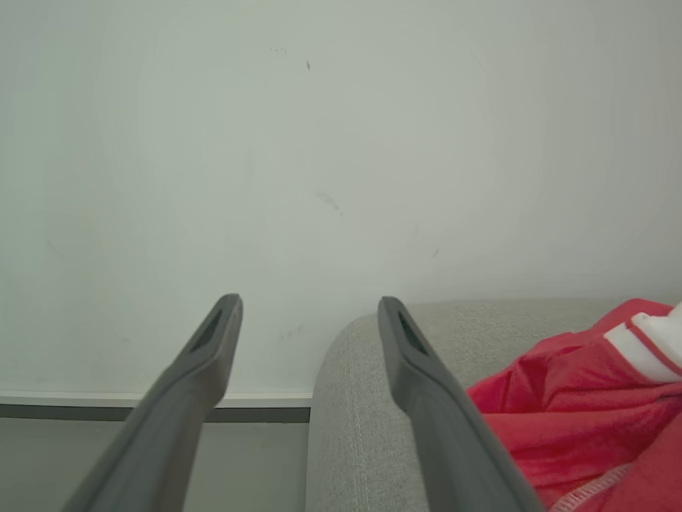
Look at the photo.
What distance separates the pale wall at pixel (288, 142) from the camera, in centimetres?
45.9 centimetres from the camera.
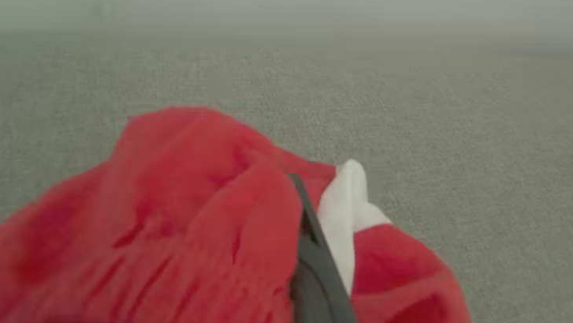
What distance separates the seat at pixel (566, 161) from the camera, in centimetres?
26.5 centimetres from the camera.
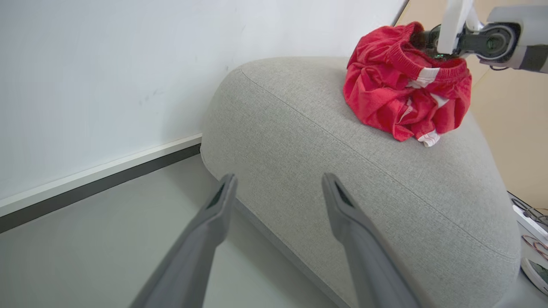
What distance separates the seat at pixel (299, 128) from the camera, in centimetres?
31.4 centimetres from the camera.
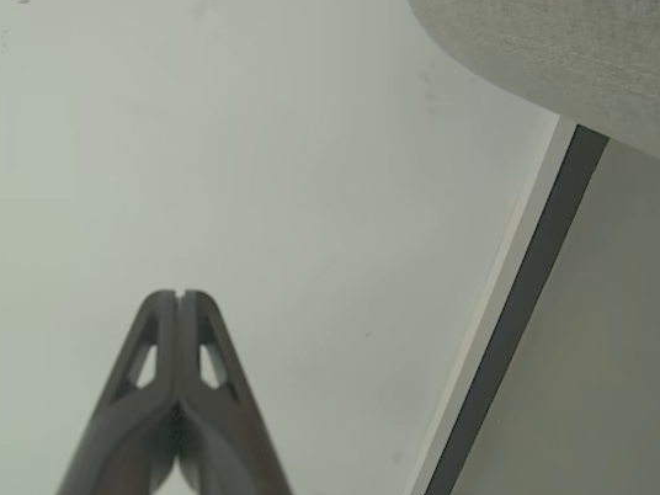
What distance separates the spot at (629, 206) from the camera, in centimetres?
68.8 centimetres from the camera.
